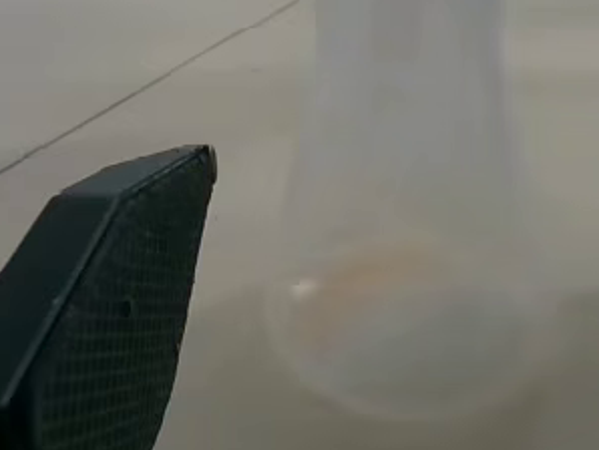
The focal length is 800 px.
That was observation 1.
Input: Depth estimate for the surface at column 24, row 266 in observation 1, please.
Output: 7.2 centimetres
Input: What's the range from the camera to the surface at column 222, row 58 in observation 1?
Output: 41.9 centimetres
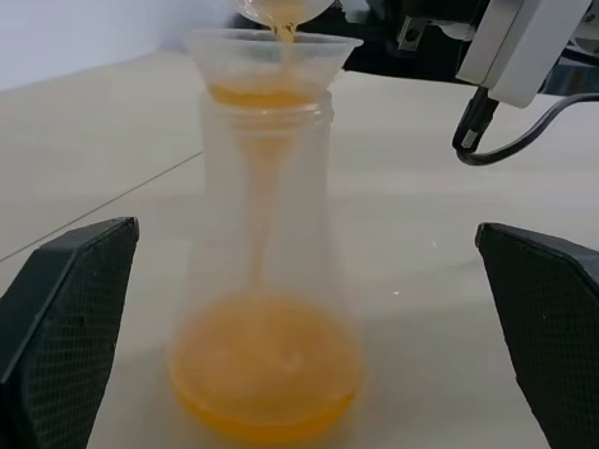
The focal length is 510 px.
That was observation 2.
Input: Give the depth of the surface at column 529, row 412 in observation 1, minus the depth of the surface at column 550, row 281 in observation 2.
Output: 13.5 centimetres
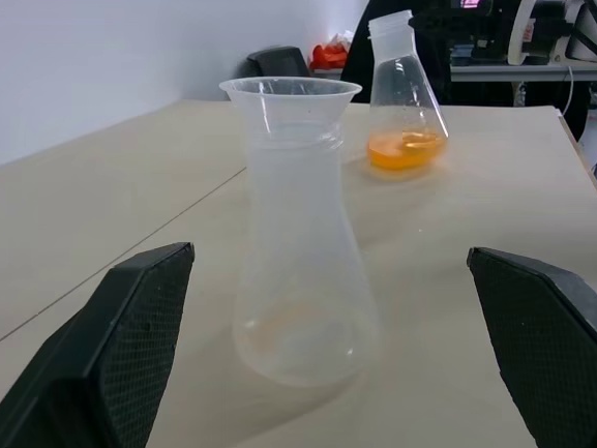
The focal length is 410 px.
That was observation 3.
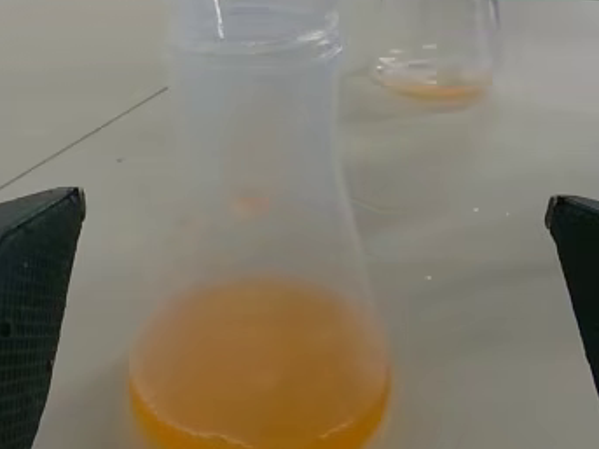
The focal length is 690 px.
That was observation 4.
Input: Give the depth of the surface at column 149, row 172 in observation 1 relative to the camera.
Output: 8.9 centimetres
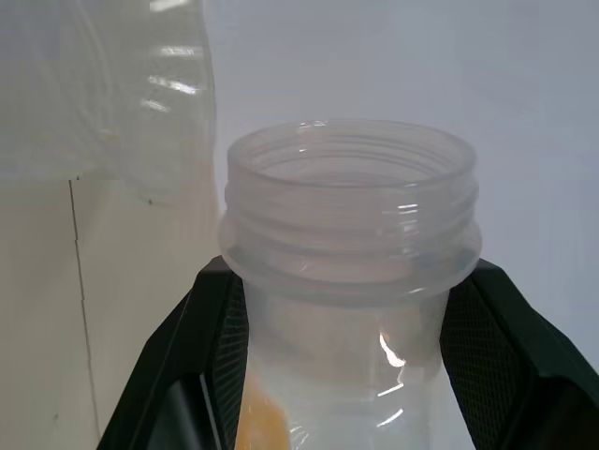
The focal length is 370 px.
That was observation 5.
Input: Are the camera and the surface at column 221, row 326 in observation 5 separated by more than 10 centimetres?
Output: nope
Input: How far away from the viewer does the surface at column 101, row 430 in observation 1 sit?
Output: 7.3 centimetres
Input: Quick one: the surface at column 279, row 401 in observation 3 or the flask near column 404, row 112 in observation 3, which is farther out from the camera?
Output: the flask near column 404, row 112 in observation 3
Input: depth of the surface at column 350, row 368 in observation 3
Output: 22.2 centimetres
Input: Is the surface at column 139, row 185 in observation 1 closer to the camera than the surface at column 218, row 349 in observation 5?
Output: nope
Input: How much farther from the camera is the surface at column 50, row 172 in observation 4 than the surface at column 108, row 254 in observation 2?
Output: 31.0 centimetres
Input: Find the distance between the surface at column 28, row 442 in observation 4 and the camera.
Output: 7.9 centimetres
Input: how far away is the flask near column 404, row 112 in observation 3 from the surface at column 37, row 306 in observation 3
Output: 37.8 centimetres
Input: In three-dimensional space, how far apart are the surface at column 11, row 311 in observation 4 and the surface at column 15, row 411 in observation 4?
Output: 1.1 centimetres
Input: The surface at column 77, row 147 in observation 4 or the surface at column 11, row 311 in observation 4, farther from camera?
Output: the surface at column 77, row 147 in observation 4
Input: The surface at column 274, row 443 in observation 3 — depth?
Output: 18.6 centimetres
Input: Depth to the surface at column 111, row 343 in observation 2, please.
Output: 8.5 centimetres
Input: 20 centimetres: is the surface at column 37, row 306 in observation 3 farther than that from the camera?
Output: yep
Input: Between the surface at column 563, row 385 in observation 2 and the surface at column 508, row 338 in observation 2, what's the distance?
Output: 1.7 centimetres
